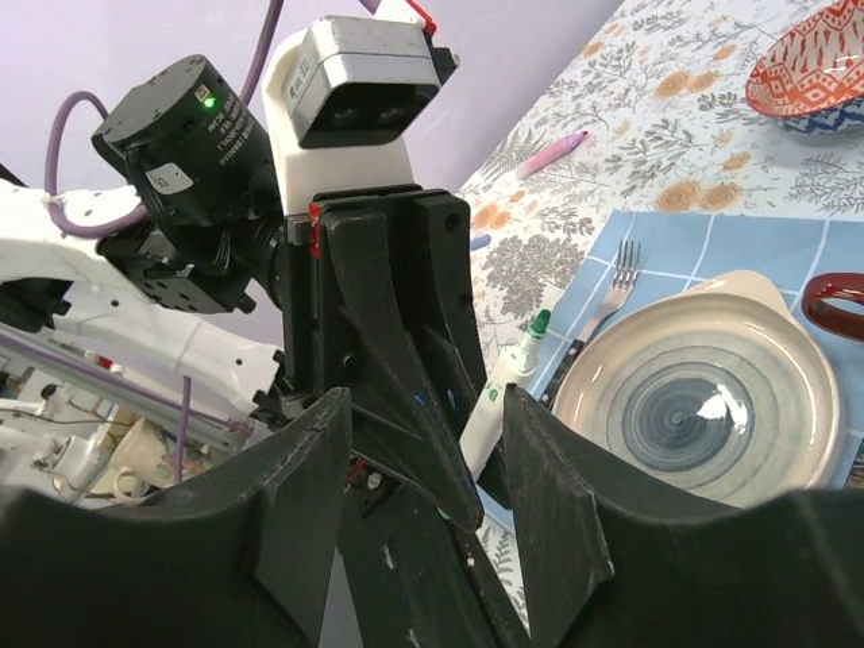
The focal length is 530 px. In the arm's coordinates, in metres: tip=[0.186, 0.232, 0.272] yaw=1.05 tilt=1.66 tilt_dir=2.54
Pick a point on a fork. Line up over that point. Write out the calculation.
Fork: at (625, 276)
Where the gripper would land: (745, 622)
Gap right in the picture: about 0.012 m (as if seen from straight overhead; perspective puts the point's pixel left of the landing spot)
Gap up in the picture: about 0.280 m
Picture right, in the arm's axes = (cos(yaw), sin(yaw)) = (cos(1.05), sin(1.05)) = (0.498, 0.867)
Picture up, in the arm's axes = (-sin(yaw), cos(yaw)) = (-0.867, 0.498)
Move = gap right * picture right + gap up * picture up = 0.012 * (0.498, 0.867) + 0.280 * (-0.867, 0.498) = (-0.237, 0.150) m
Goal = tip + move = (0.186, 0.232) + (-0.237, 0.150) = (-0.051, 0.382) m
Distance to move = sqrt((-0.237)^2 + 0.150^2) = 0.280 m
Lined up to begin with (within 0.02 m)? 0.280 >= 0.02, so no
